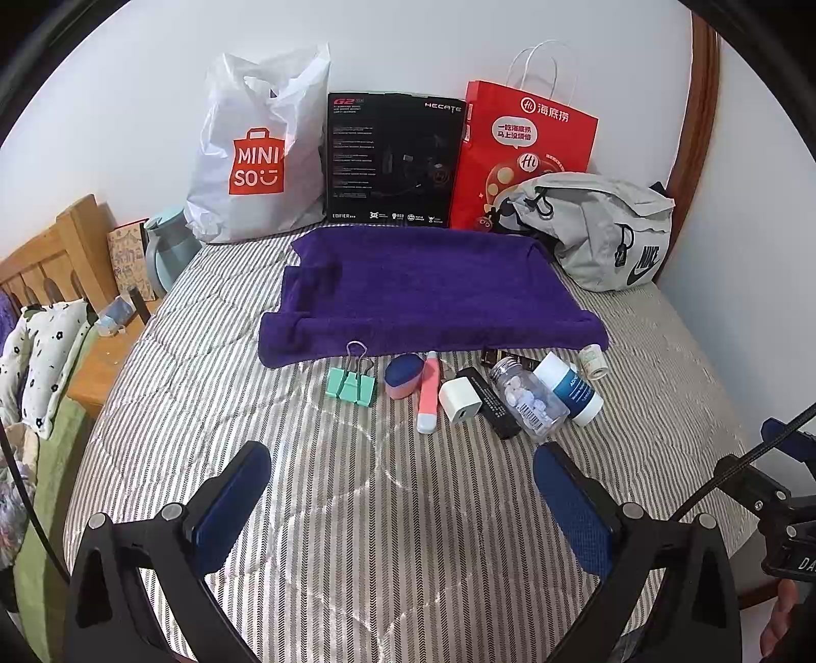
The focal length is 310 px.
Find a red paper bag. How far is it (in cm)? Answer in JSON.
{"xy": [519, 134], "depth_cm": 36.9}
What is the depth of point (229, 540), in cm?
6.8
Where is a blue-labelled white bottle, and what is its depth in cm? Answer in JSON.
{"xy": [574, 392], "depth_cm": 25.6}
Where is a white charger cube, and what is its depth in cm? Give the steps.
Location: (460, 401)
Edges: (450, 380), (469, 417)
Apparent span = √((469 - 450)² + (417 - 380)²) = 42 px
Actual span ≈ 3.6 cm
Depth = focal length · actual span / apparent span = 310 · 3.6 / 42 = 26.6 cm
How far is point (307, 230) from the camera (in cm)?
49.0
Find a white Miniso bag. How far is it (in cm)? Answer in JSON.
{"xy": [256, 176], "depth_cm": 36.3}
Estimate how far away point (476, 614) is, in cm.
15.7
